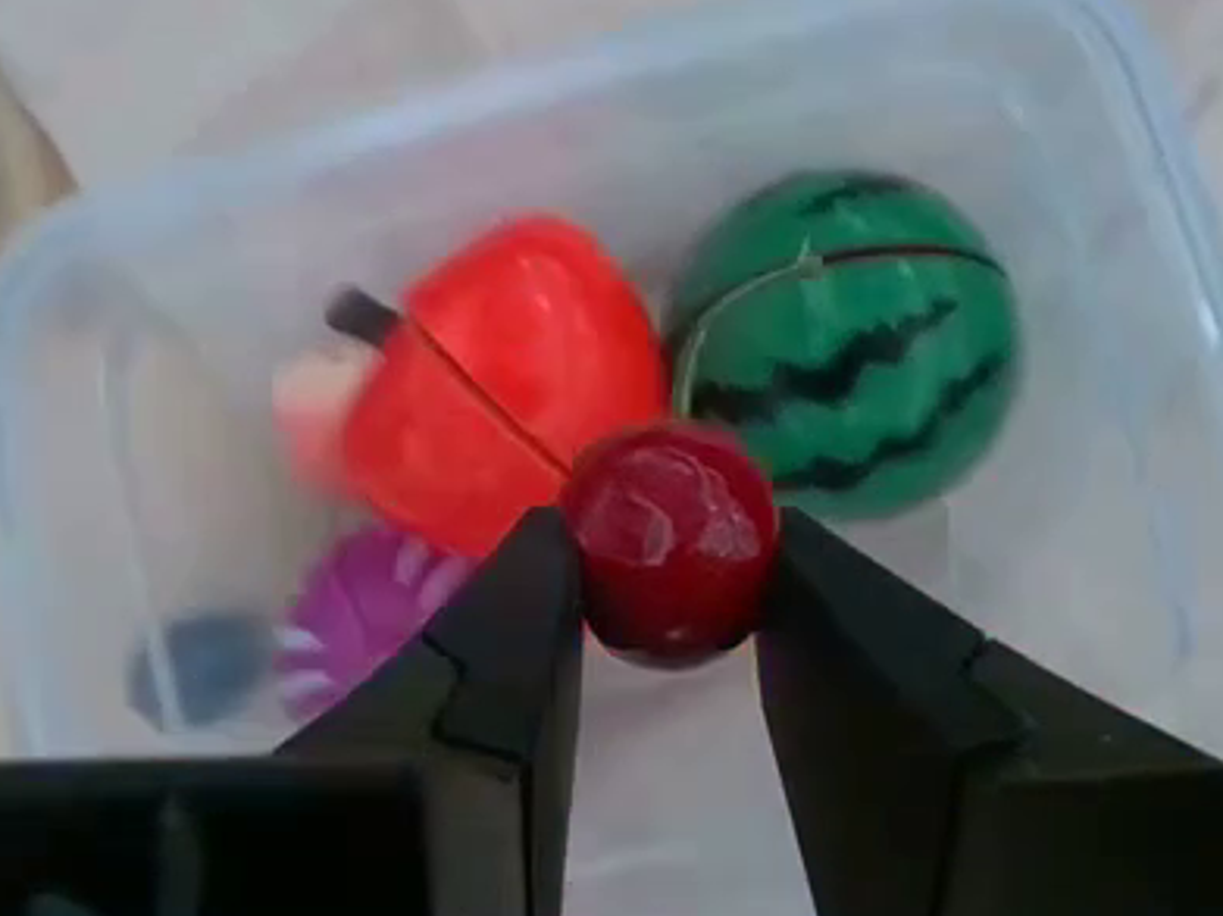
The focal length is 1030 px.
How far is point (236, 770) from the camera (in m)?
0.04
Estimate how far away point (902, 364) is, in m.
0.15
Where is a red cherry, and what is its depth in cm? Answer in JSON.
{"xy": [670, 508], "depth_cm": 9.4}
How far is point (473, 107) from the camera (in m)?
0.14
